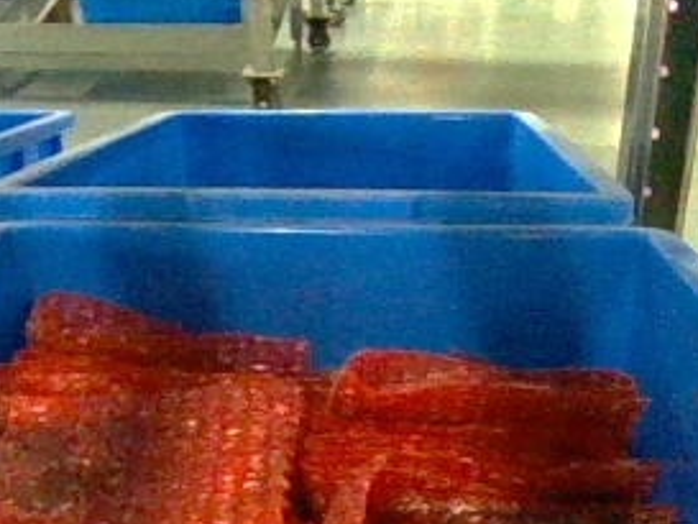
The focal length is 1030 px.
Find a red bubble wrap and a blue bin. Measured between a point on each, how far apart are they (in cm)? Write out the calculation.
Red bubble wrap: pixel (164, 474), depth: about 40.4 cm
Blue bin: pixel (458, 167), depth: about 97.3 cm
Difference in the image plane: about 30.1 cm
Depth difference = 97.3 - 40.4 = 56.9 cm
Distance = sqrt(difference in the image plane^2 + depth difference^2) = sqrt(30.1^2 + 56.9^2) = 64.4 cm
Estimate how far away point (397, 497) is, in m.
0.42
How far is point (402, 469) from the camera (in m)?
0.42
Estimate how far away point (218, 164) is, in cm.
97.5
